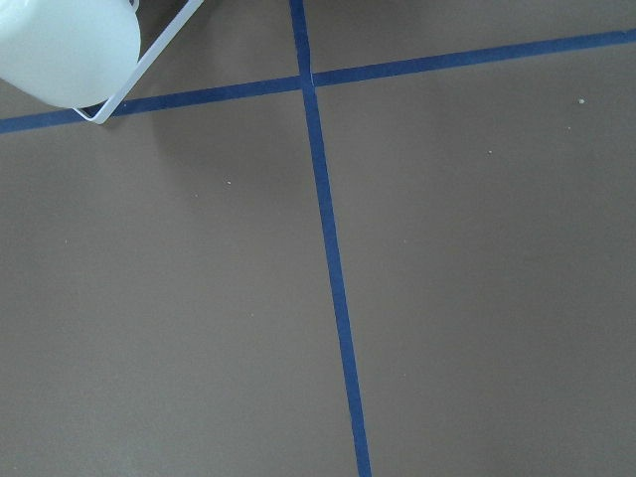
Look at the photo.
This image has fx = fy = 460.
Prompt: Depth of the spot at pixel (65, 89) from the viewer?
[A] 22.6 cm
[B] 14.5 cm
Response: A

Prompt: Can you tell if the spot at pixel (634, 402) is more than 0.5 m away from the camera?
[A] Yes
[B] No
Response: B

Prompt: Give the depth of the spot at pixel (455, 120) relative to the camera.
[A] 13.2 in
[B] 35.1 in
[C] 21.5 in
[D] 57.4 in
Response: A

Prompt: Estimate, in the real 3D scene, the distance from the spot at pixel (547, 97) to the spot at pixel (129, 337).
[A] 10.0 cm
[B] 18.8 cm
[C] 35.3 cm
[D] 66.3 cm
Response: C

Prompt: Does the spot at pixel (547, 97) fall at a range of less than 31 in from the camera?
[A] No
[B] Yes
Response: B

